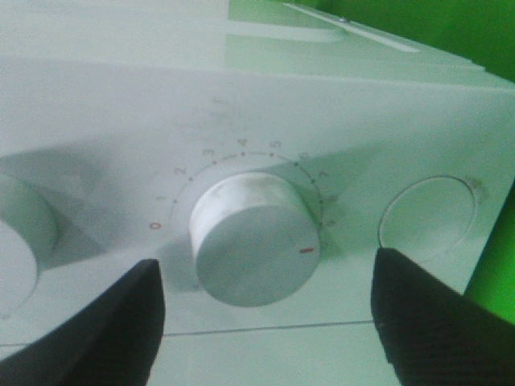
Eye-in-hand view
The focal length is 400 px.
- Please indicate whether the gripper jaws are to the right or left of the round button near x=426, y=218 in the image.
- Left
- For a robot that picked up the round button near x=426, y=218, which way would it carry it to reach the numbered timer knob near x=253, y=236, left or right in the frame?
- Left
